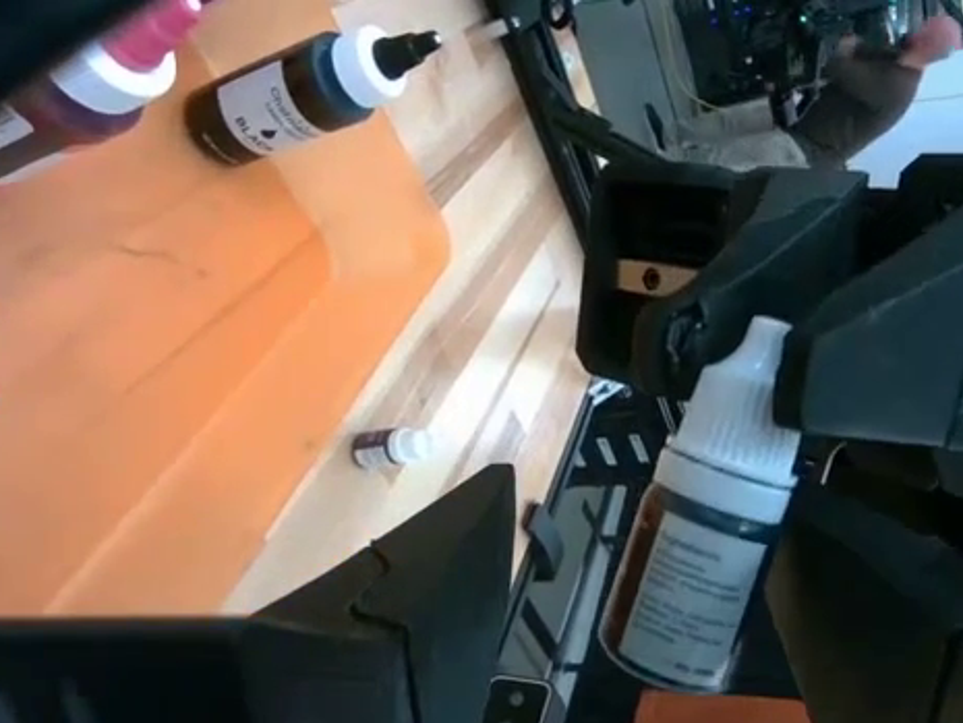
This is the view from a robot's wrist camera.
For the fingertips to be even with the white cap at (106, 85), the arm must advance 3in.
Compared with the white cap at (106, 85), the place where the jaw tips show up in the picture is lower.
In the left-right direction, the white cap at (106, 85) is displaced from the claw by 5in left.
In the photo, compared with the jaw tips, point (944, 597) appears lower.
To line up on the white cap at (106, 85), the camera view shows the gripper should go up.
